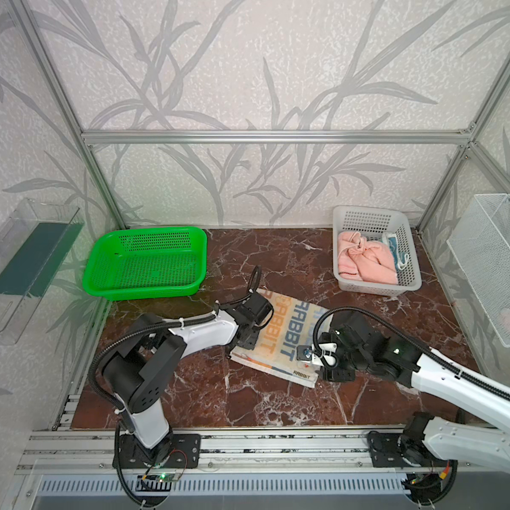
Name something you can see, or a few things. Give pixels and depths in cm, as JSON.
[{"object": "pink towel", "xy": [359, 259], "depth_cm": 107.2}, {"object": "green plastic basket", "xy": [123, 262], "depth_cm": 113.6}, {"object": "teal patterned towel", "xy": [401, 260], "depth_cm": 104.4}, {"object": "white plastic basket", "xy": [373, 223], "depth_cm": 119.6}]
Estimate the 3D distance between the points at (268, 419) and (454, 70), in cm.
105.0
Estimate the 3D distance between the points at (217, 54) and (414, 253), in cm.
83.4
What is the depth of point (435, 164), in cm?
107.7
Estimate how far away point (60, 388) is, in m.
0.89
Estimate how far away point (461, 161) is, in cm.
101.6
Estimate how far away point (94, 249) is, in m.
1.07
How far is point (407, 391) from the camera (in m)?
0.85
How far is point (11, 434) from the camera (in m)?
0.72
